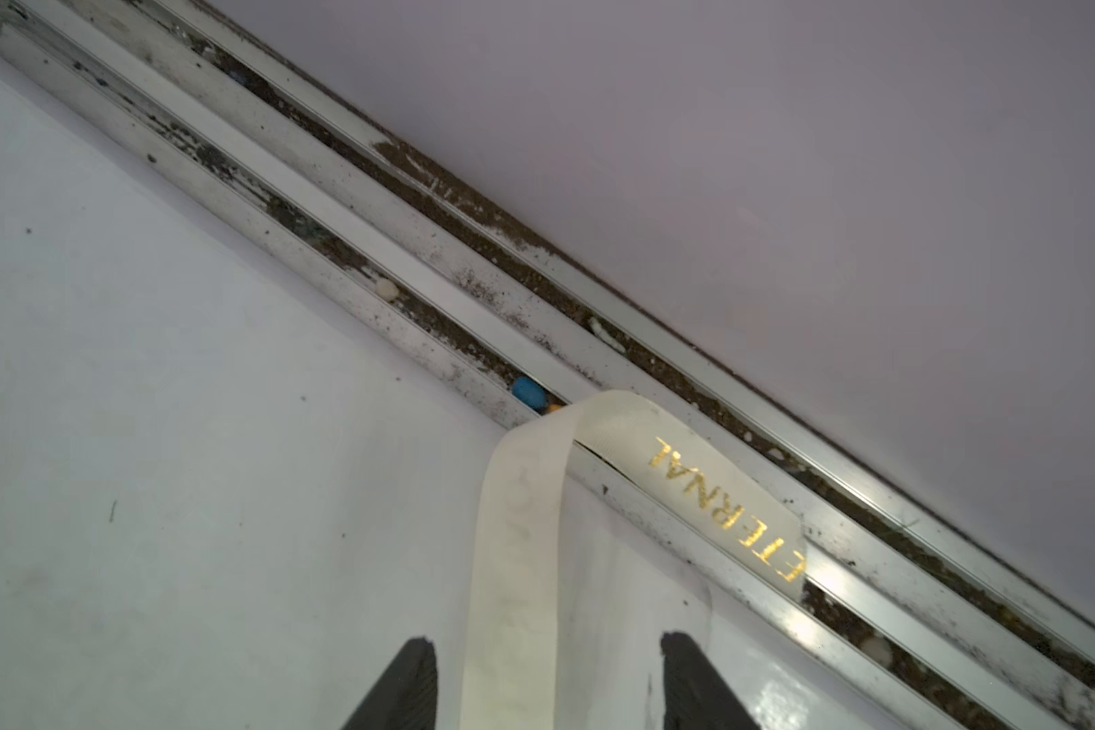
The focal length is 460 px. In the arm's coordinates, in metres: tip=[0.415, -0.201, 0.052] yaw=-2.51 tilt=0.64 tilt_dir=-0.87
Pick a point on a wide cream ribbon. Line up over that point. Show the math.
Wide cream ribbon: pixel (639, 439)
Where the gripper would land: (542, 617)
Offset right in the picture ≈ 0.030 m
Offset up in the picture ≈ 0.046 m
Picture right, in the arm's axes = (cos(yaw), sin(yaw)) = (cos(-2.51), sin(-2.51)) = (-0.807, -0.590)
Picture up, in the arm's axes = (-sin(yaw), cos(yaw)) = (0.590, -0.807)
Move = offset right × picture right + offset up × picture up = 0.030 × (-0.807, -0.590) + 0.046 × (0.590, -0.807) = (0.003, -0.055) m
Target = tip + move = (0.415, -0.201) + (0.003, -0.055) = (0.418, -0.256) m
Length of the move = √(0.003² + (-0.055)²) = 0.055 m
Lined up before moving (within 0.02 m)? 0.055 ≥ 0.02, so no
